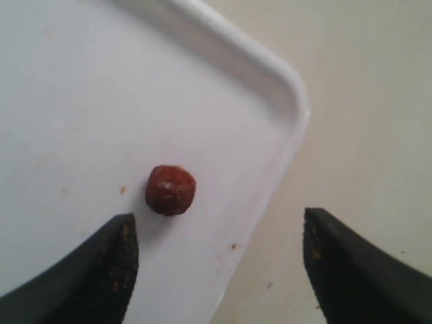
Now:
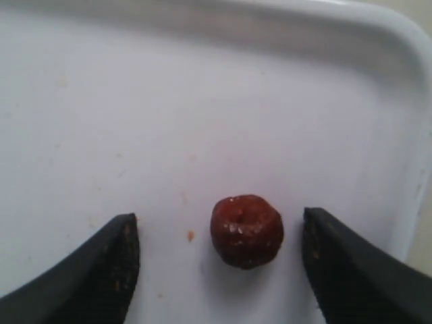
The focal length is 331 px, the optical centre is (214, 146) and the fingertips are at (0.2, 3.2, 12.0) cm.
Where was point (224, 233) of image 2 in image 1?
[160, 188]
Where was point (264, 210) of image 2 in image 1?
[187, 177]
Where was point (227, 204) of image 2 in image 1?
[163, 168]
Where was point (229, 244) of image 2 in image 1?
[163, 196]
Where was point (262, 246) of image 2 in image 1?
[183, 200]
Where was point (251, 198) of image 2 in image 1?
[178, 168]
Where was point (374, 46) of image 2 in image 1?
[271, 85]
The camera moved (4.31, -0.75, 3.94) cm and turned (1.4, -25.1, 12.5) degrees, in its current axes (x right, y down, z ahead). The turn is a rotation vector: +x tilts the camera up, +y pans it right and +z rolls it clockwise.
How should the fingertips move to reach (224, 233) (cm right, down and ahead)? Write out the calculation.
In image 1: (160, 188)
Lens distortion: small
Without the rotation = (160, 188) rotated by (-1.4, 25.1, -12.5) degrees = (319, 193)
Disparity in x = 319 − 224 = 95 px
Pixels from centre = 319 − 214 = 105 px
Depth = (focal length × move right − pixels from centre × move ahead) / disparity = (331 × 4.31 − 105 × 3.94) / 95 = (1426.61 − 413.7) / 95 = 1012.91 / 95 = 10.7 cm
Right of the camera = (x − centre x) × depth / focal length = (224 − 214) × 10.7 / 331 = 0.3 cm
Down from the camera = (y − centre y) × depth / focal length = (233 − 146) × 10.7 / 331 = 2.8 cm
From the fingertips = (right, down, depth) − fingertips = (0.3, 2.8, 10.7) − (0.2, 3.2, 12.0) = (0.1, -0.4, -1.3) cm
If I closed now, would that point be between the fingertips? yes
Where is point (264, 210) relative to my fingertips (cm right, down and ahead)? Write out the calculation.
In image 1: (187, 177)
Lens distortion: small
Without the rotation = (187, 177) rotated by (-1.4, 25.1, -12.5) degrees = (345, 176)
Disparity in x = 345 − 264 = 81 px
Pixels from centre = 345 − 214 = 131 px
Depth = (focal length × move right − pixels from centre × move ahead) / disparity = (331 × 4.31 − 131 × 3.94) / 81 = (1426.61 − 516.14) / 81 = 910.47 / 81 = 11.2 cm
Right of the camera = (x − centre x) × depth / focal length = (264 − 214) × 11.2 / 331 = 1.7 cm
Down from the camera = (y − centre y) × depth / focal length = (210 − 146) × 11.2 / 331 = 2.2 cm
From the fingertips = (right, down, depth) − fingertips = (1.7, 2.2, 11.2) − (0.2, 3.2, 12.0) = (1.5, -1.0, -0.8) cm
If I closed now, would that point be between the fingertips? maybe
